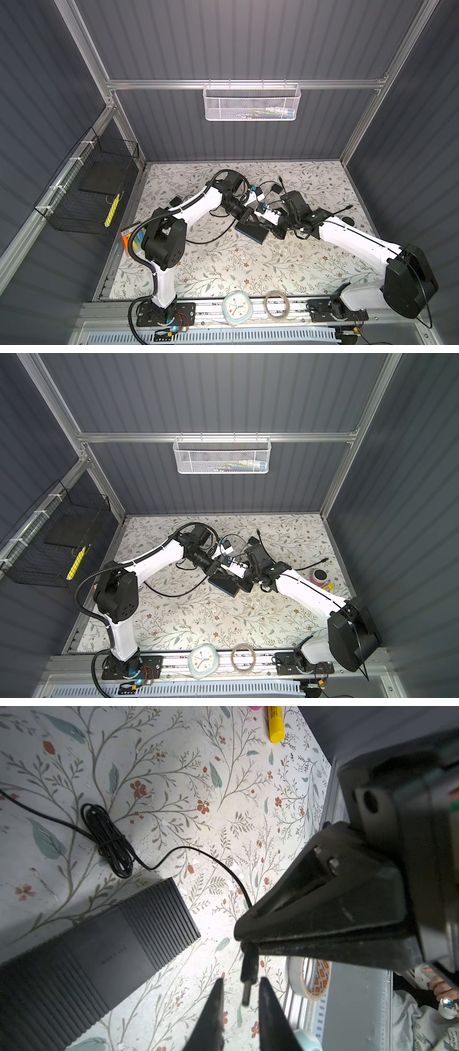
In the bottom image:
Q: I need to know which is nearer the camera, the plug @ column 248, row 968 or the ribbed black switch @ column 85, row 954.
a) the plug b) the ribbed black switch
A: a
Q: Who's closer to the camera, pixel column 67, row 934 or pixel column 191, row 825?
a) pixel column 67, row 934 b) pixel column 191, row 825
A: a
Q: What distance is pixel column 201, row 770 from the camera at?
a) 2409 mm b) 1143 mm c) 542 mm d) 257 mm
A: d
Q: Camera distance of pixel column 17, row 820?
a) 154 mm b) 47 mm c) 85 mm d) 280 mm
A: a
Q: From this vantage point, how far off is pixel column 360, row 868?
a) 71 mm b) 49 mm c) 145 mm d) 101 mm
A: a
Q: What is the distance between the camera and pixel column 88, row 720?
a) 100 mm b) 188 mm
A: b
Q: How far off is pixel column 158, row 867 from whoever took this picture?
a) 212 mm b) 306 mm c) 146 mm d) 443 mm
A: a
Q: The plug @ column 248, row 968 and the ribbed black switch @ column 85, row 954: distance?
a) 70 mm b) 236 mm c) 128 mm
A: c
